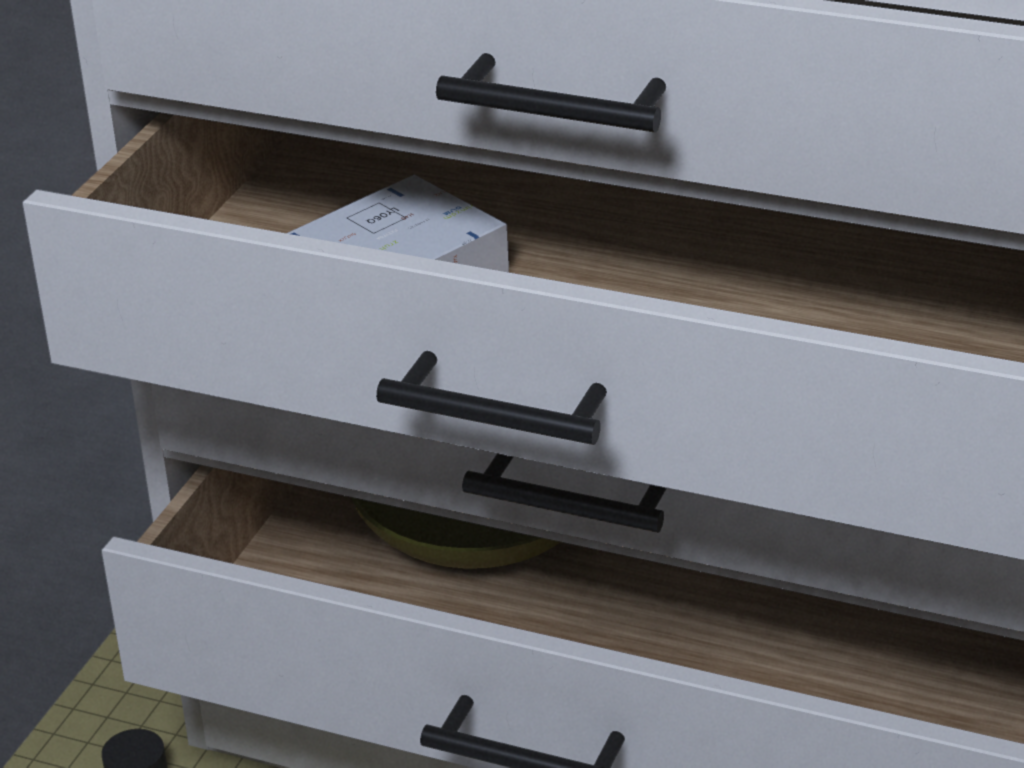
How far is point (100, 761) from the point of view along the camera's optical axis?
1.428m

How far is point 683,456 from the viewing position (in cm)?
105.1

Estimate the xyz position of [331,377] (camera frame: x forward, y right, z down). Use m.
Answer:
(1.104, -0.083, -0.003)

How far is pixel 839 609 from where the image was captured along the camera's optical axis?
1323 millimetres

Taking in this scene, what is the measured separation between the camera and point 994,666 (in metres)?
1.279

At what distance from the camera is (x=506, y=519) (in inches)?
48.21

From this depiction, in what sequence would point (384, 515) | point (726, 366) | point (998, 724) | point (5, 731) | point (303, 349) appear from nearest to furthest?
point (726, 366) < point (303, 349) < point (998, 724) < point (384, 515) < point (5, 731)

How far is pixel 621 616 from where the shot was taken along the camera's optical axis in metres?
1.326

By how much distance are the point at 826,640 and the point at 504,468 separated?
0.230 meters

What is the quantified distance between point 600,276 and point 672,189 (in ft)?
0.417

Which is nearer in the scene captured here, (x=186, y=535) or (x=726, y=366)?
(x=726, y=366)

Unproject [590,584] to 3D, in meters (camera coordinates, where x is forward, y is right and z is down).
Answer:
(1.350, 0.044, 0.113)

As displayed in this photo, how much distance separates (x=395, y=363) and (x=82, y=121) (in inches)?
103.19

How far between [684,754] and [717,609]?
0.169 meters

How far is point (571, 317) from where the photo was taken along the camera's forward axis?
1.033 m

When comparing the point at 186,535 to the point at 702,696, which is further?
the point at 186,535

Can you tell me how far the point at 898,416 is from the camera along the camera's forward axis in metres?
0.997

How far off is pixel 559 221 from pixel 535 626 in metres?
0.228

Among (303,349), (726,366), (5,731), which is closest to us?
(726,366)

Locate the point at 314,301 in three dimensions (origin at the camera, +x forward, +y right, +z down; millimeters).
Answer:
(1083, -89, -37)

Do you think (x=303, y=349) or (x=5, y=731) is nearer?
(x=303, y=349)

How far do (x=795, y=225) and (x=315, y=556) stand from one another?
345mm

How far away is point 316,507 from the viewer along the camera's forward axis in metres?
1.420
